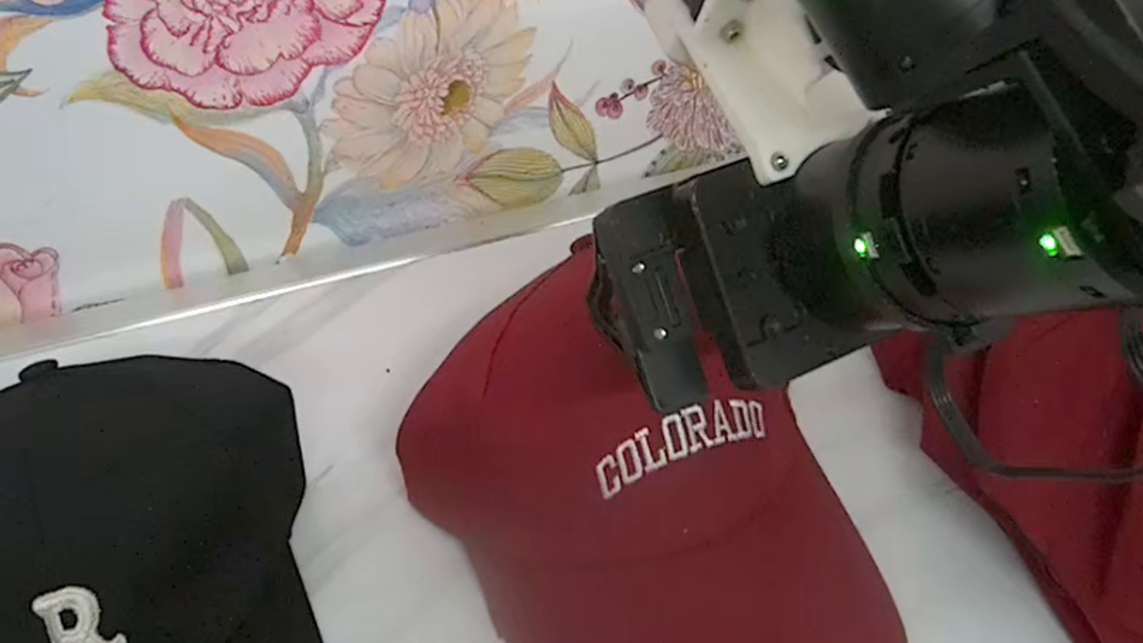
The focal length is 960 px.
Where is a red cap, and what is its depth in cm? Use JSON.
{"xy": [690, 608], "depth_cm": 37.1}
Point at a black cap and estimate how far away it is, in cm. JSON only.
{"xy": [77, 560], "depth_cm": 34.8}
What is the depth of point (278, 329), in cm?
53.8
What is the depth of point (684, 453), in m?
0.383
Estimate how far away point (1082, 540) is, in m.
0.374
